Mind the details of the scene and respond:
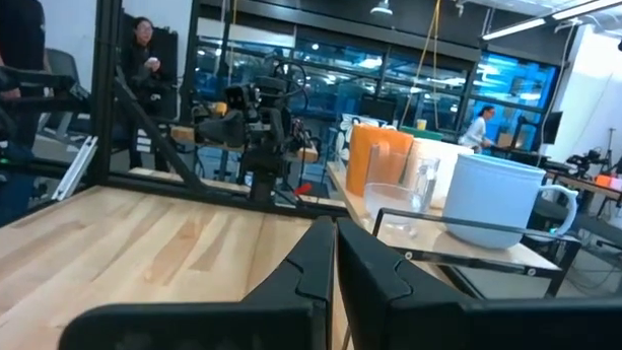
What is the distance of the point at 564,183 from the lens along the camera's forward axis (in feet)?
10.82

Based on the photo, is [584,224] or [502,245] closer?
[502,245]

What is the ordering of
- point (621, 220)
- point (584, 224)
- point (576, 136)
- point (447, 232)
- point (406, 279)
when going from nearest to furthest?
point (406, 279)
point (447, 232)
point (584, 224)
point (621, 220)
point (576, 136)

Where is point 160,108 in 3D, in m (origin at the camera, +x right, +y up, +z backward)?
(-0.933, 0.416, -2.034)

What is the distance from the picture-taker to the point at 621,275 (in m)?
2.83

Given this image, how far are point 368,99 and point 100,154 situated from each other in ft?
12.05

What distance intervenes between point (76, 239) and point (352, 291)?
0.54 m

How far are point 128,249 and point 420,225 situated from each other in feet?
1.37

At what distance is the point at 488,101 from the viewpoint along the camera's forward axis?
442.4 centimetres

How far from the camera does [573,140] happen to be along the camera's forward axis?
12.712 ft

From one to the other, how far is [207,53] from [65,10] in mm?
1391

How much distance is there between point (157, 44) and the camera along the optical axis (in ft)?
9.96

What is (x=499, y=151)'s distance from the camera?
4231 mm

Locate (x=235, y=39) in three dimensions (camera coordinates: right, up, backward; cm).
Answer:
(-96.0, 173.9, -418.7)

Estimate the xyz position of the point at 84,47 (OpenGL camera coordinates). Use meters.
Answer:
(-2.268, 1.281, -3.251)

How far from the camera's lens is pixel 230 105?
1.960ft

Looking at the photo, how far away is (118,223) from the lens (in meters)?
0.56

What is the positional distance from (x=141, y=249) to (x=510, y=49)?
16.837ft

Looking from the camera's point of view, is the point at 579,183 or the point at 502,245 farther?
the point at 579,183

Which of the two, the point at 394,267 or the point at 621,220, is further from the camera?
the point at 621,220

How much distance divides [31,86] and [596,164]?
4.49 meters

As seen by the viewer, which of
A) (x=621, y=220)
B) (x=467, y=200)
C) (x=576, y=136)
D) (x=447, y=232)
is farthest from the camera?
(x=576, y=136)

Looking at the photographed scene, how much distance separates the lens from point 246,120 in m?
0.58
